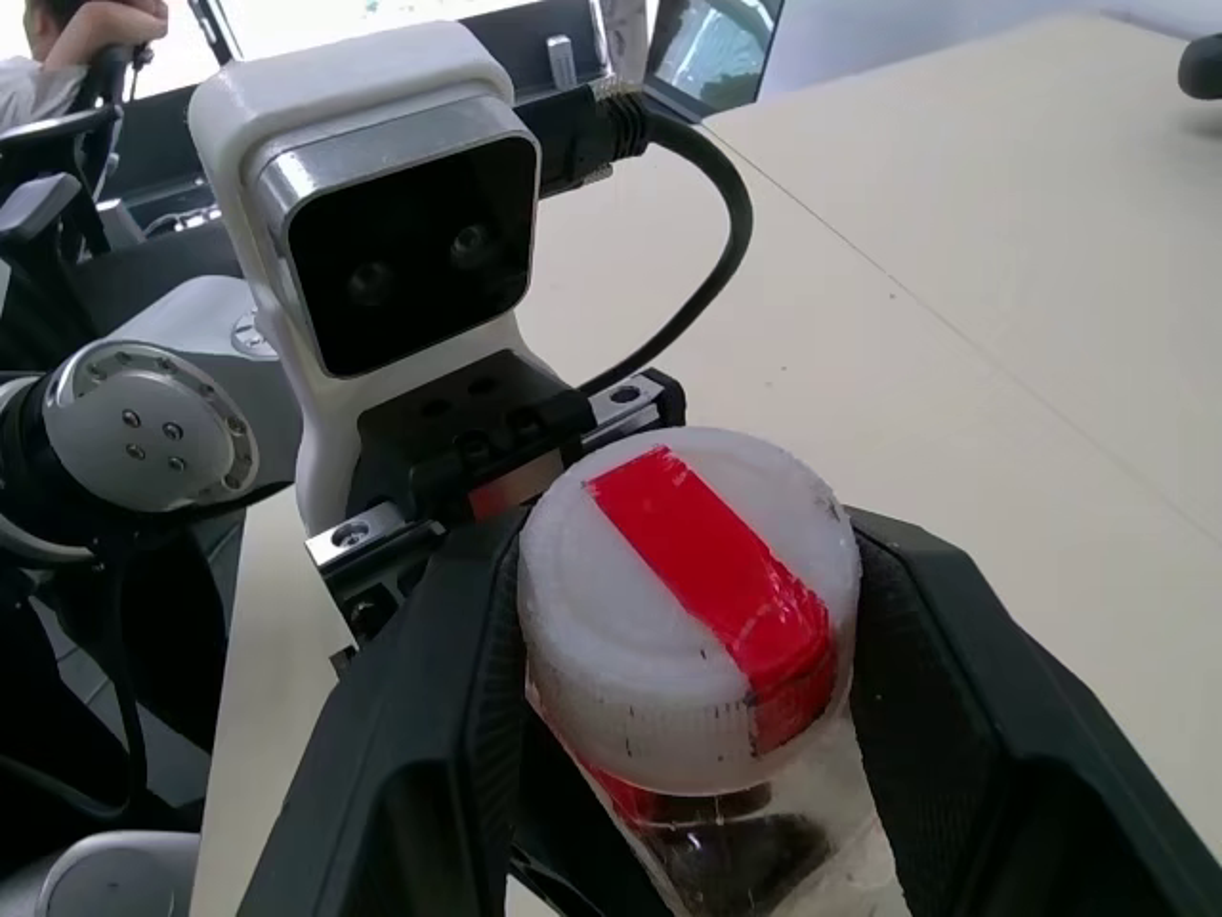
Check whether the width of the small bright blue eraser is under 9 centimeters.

I'd need a view that shows the small bright blue eraser, and this one doesn't.

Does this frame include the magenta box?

no

